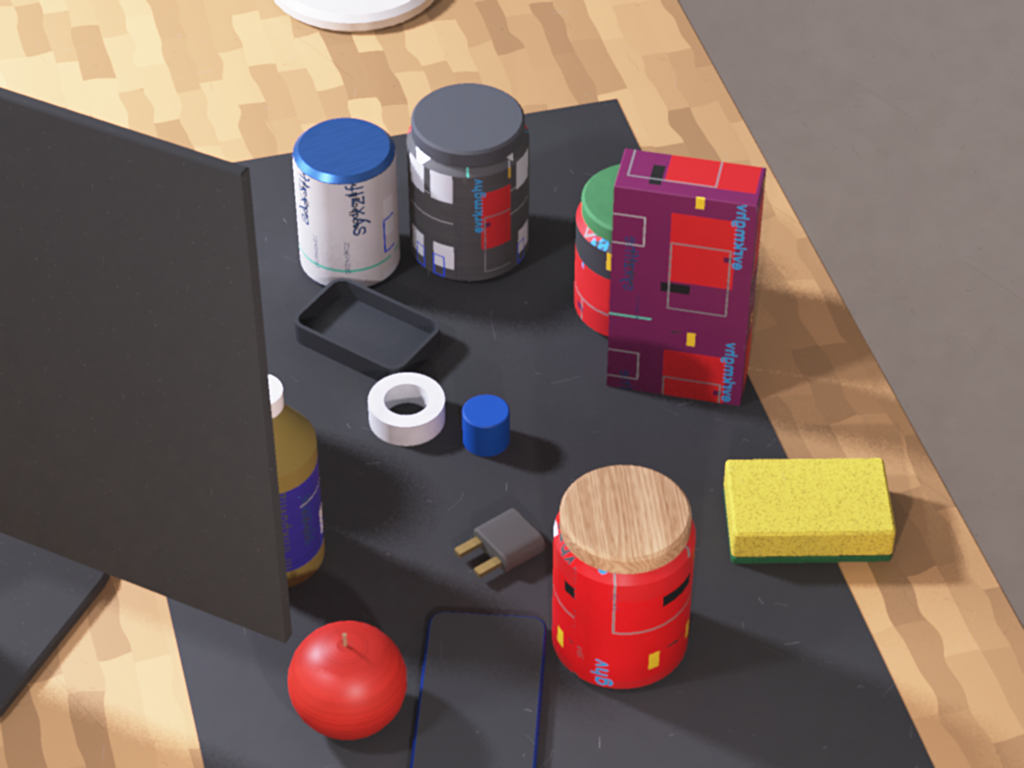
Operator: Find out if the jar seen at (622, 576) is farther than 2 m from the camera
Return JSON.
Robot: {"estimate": false}
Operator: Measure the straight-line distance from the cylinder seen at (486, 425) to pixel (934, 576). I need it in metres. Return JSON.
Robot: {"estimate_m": 0.32}
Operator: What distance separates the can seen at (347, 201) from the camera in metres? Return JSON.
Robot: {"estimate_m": 1.83}
